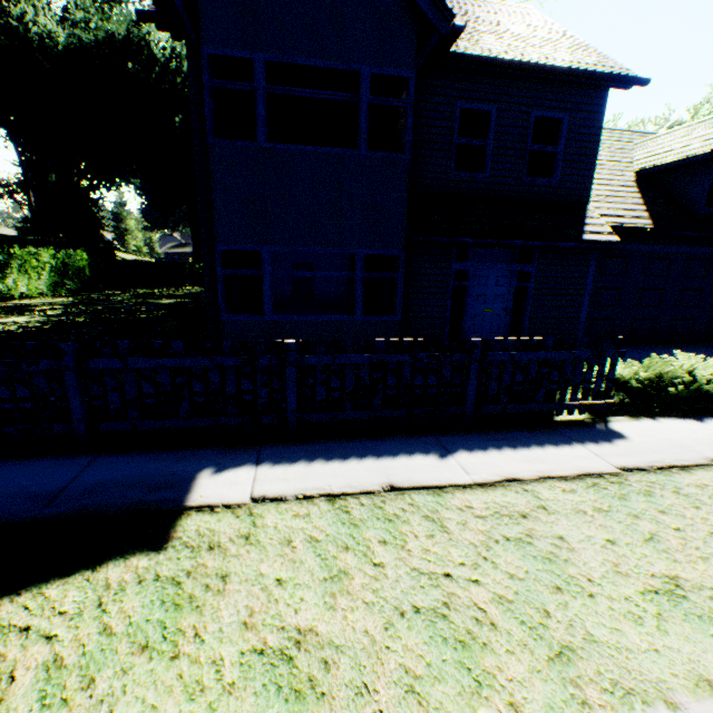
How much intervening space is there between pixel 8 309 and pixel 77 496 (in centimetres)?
1715

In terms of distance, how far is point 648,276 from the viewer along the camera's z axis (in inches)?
425

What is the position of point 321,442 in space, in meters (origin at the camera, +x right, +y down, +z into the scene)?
(-0.44, 1.07, 4.43)

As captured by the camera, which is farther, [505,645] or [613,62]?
[613,62]

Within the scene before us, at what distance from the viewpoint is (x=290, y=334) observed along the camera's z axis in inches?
324

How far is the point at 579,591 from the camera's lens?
97.7 inches

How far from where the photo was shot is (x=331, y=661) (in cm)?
200

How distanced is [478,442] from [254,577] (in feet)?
10.1

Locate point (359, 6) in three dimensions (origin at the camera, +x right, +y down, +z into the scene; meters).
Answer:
(0.05, -6.73, 6.84)

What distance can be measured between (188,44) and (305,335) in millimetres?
6428

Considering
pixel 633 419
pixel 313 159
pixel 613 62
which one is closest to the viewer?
pixel 633 419

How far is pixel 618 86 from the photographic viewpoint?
29.5ft

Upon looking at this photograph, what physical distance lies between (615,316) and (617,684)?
37.9ft

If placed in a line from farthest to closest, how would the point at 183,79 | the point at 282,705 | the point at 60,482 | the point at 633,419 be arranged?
the point at 183,79 > the point at 633,419 > the point at 60,482 > the point at 282,705

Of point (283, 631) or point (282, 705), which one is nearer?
point (282, 705)

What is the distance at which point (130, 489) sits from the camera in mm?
3441

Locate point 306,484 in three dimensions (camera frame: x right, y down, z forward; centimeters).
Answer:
(-50, 129, 360)

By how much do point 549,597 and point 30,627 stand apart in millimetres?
3280

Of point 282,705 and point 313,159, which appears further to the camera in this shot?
point 313,159

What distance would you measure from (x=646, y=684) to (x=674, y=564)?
1192mm

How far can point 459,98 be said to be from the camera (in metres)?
8.61

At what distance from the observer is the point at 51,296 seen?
1905 cm

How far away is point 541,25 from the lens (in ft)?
37.2
